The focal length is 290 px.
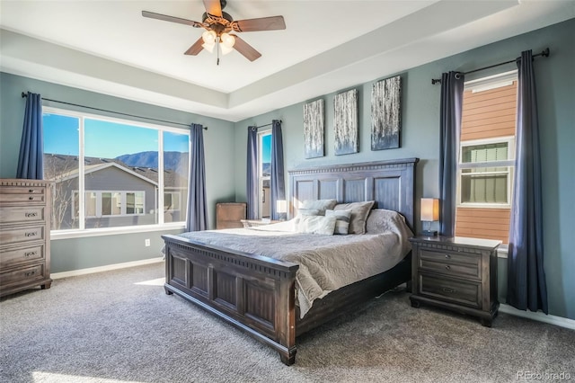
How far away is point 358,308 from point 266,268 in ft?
4.39

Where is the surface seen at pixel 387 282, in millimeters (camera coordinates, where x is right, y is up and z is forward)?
(1096, -998, 3221)

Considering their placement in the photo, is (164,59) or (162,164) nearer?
(164,59)

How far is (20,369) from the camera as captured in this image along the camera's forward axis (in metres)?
1.95

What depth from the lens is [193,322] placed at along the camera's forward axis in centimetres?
271

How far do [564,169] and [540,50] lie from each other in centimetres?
113

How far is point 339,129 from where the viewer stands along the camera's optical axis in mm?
4391

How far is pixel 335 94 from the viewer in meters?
4.44

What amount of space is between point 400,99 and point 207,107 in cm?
328

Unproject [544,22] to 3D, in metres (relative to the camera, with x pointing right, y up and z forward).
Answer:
(2.32, 1.52, 2.66)

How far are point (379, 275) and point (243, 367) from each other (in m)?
1.69

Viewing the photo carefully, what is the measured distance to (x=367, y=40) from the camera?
335 cm

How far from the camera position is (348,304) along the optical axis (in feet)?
8.77

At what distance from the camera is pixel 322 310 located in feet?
7.85

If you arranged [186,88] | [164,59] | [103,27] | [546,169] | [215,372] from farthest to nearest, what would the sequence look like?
[186,88], [164,59], [103,27], [546,169], [215,372]

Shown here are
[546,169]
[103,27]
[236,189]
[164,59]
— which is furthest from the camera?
[236,189]

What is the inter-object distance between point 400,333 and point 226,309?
1.49 meters

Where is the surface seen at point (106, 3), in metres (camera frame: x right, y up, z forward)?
(-1.71, 1.78, 2.78)

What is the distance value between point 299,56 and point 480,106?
2.87 meters

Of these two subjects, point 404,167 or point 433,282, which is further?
point 404,167

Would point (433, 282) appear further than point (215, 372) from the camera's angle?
Yes

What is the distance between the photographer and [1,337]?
240 cm

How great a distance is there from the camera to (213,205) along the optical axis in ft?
19.5
